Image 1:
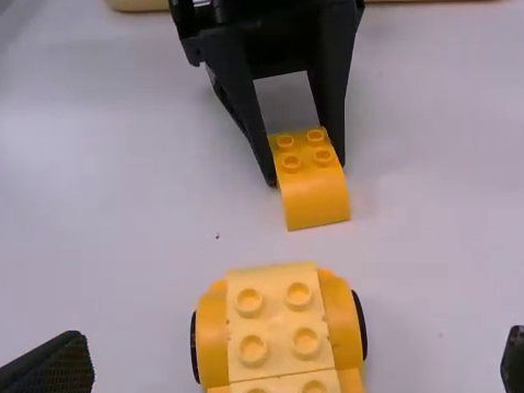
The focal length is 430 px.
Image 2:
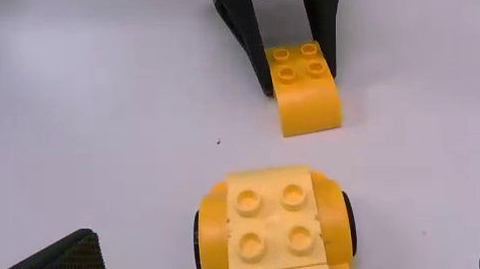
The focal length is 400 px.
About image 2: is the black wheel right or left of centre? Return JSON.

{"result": "right"}

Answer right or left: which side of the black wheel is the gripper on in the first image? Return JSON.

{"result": "left"}

